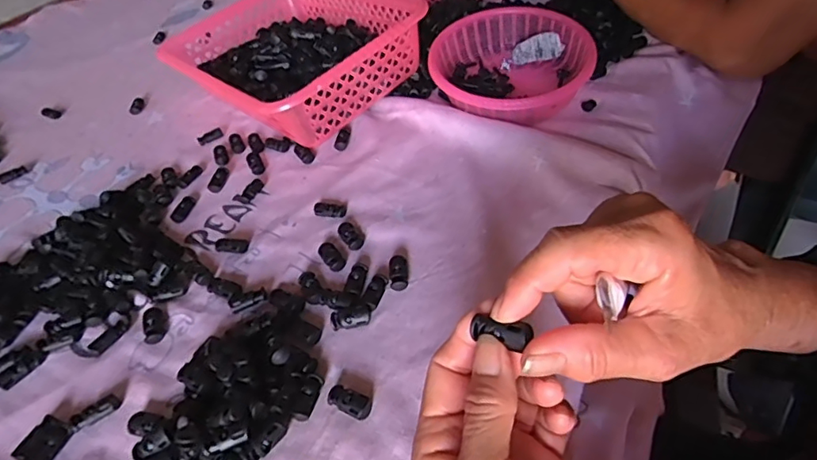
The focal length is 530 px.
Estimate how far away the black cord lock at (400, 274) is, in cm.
40.8
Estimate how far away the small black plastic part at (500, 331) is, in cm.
23.6
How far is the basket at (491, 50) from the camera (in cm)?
57.0
